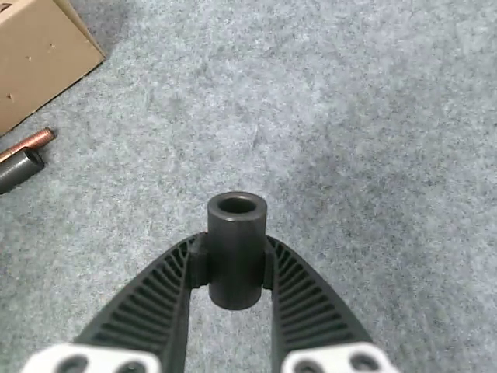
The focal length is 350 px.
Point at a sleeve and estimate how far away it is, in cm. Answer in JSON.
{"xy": [237, 268], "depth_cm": 11.6}
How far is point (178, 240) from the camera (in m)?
0.22
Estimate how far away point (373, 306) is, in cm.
19.7
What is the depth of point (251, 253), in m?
0.12
